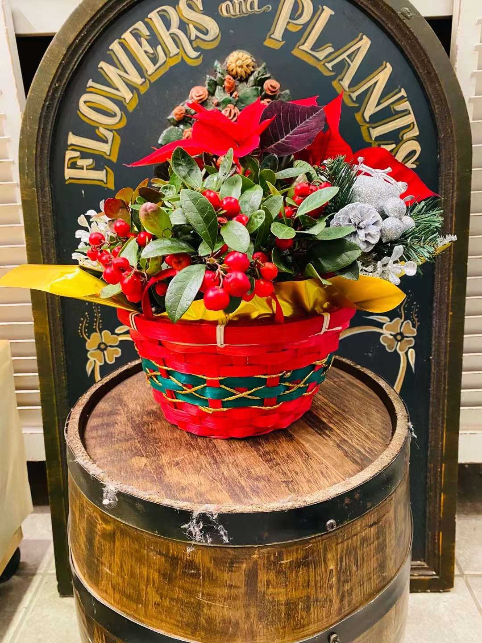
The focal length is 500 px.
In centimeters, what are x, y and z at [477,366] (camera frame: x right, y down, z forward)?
(69, 13, 147)

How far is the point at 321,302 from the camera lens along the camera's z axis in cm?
73

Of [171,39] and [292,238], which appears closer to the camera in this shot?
[292,238]

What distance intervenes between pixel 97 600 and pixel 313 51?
46.6 inches

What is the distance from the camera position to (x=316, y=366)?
2.51ft

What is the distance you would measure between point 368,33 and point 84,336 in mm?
1021

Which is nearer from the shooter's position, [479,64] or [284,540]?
[284,540]

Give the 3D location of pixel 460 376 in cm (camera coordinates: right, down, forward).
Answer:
(58, 15, 132)

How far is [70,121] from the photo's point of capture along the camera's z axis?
3.97 ft

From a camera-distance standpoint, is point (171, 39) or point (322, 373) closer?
point (322, 373)

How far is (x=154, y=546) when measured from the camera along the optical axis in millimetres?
648

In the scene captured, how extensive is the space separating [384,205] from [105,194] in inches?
31.5

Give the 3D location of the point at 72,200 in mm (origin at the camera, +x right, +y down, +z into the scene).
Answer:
(-421, -302, 1249)

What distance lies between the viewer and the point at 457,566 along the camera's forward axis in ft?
4.91

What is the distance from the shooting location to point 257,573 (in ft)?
2.05

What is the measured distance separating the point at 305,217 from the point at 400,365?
82cm

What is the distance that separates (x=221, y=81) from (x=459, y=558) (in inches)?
59.4

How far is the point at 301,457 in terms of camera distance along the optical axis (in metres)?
0.75

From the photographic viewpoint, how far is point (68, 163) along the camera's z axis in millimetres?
1229

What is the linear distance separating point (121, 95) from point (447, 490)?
133 centimetres

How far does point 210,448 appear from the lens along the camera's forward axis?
78 centimetres

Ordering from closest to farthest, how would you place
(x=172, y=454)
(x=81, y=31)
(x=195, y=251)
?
1. (x=195, y=251)
2. (x=172, y=454)
3. (x=81, y=31)

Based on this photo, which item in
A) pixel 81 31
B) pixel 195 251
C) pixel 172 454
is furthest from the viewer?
pixel 81 31
